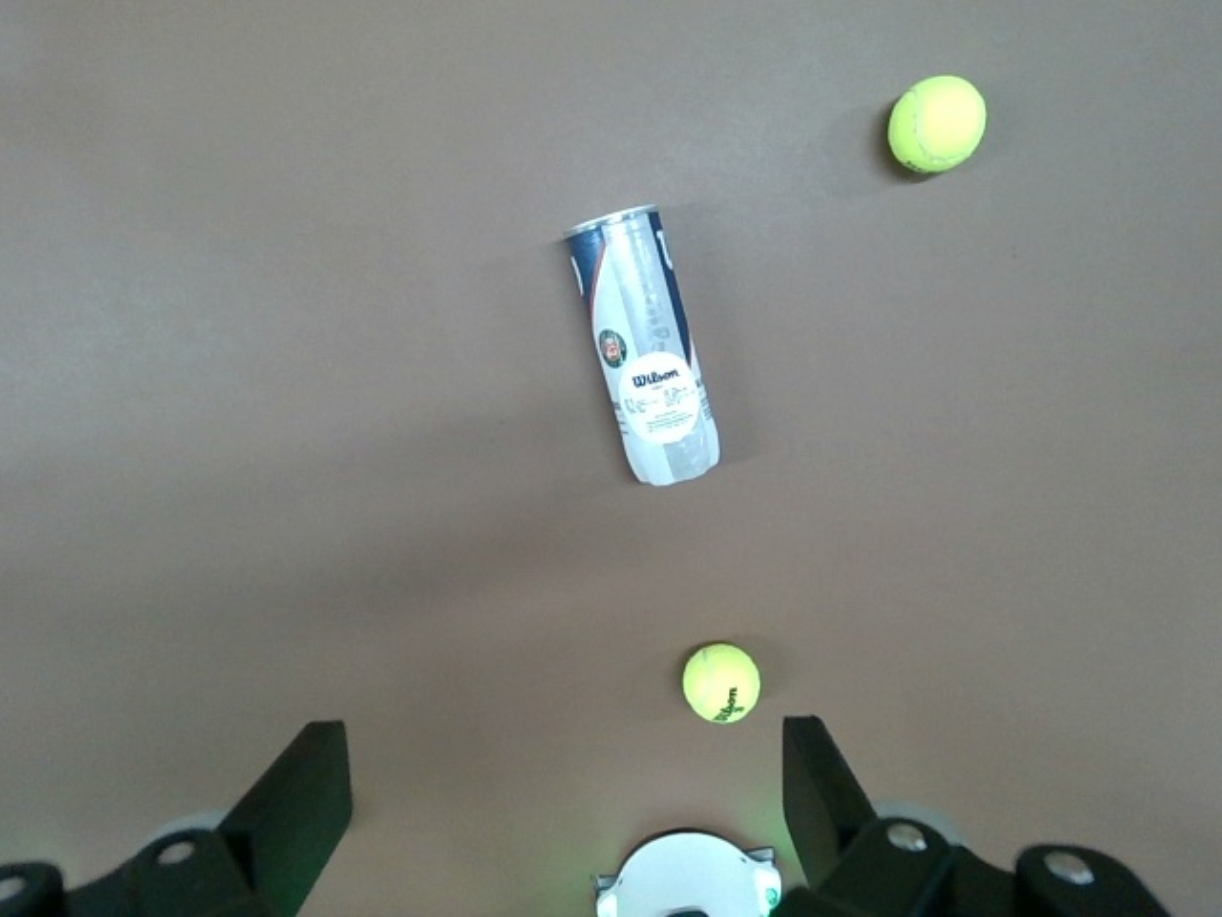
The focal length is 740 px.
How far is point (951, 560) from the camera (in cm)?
66.2
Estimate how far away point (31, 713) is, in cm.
71.4
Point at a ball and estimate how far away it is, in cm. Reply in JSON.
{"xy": [936, 128], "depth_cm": 53.2}
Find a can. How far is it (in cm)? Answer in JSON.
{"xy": [621, 256], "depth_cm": 53.7}
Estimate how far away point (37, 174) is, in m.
0.587
